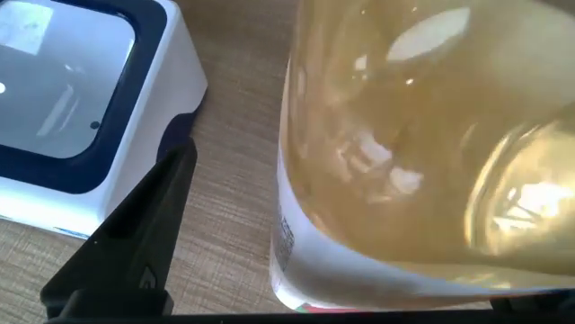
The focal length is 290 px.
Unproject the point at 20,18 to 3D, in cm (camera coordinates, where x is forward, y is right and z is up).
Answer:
(16.1, -14.8, 7.9)

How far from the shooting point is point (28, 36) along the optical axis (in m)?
0.157

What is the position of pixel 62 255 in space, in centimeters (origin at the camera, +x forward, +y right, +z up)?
(15.9, -12.3, -5.2)

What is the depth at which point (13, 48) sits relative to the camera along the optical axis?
0.155 m

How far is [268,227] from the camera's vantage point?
175 millimetres

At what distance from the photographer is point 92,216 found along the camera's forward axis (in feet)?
0.379

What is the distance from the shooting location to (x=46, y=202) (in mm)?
116

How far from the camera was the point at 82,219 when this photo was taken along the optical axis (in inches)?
4.63

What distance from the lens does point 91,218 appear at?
4.55 inches

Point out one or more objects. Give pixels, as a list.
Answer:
- bottle [413,135]

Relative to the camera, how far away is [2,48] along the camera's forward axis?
0.155 m
